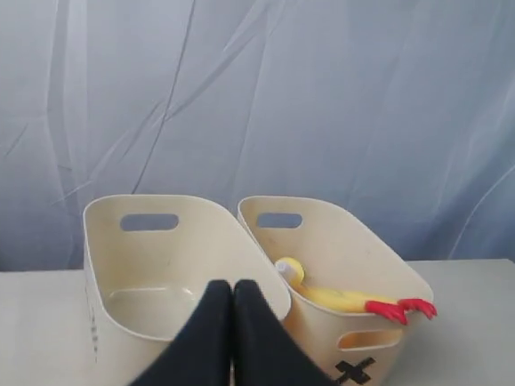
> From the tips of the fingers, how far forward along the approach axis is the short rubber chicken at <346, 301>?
approximately 285 mm
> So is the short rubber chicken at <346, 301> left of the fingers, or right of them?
right
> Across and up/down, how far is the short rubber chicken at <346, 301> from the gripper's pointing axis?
119 mm right; 192 mm down
